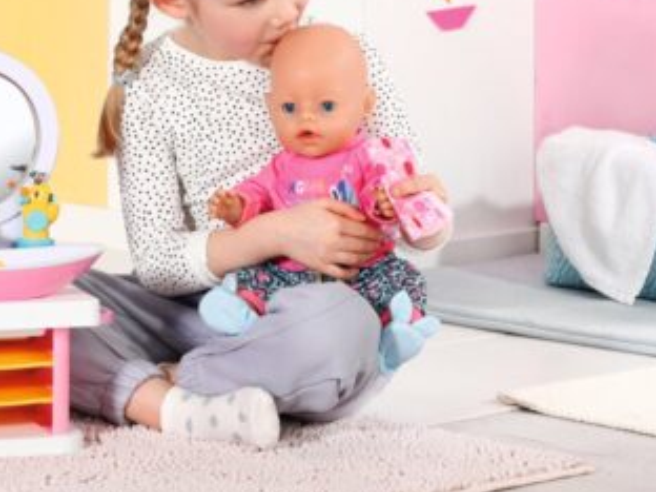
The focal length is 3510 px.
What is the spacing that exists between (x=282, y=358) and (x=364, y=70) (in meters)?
0.32

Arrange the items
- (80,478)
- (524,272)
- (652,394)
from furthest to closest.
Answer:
(524,272) → (652,394) → (80,478)

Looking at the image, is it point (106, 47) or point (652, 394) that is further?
point (106, 47)

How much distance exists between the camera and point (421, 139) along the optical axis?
547 cm

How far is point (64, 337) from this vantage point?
355 centimetres

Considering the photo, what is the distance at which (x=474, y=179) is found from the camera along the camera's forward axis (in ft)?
18.5

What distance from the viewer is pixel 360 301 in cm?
359

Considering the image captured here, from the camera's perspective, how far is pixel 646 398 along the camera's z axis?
407 centimetres

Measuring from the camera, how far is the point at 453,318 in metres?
4.91

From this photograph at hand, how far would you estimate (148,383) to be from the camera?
12.2ft

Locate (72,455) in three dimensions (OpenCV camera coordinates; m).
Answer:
(-0.26, 0.21, 3.54)

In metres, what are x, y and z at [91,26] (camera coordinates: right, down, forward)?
(-0.40, -0.37, 5.95)

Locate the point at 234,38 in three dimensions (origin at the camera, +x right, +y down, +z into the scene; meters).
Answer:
(-0.10, -0.22, 3.75)

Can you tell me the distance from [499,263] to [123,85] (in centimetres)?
182

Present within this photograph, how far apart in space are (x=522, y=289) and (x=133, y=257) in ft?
4.62

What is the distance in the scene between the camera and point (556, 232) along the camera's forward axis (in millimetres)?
5159

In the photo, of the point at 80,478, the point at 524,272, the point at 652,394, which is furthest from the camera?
the point at 524,272

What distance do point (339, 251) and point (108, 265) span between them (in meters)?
2.08

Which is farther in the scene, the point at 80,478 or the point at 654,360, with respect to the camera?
the point at 654,360

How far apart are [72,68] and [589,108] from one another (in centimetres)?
93

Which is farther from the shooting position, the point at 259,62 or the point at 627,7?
the point at 627,7

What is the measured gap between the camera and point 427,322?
3.66 metres

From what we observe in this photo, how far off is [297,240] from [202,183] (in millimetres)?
262
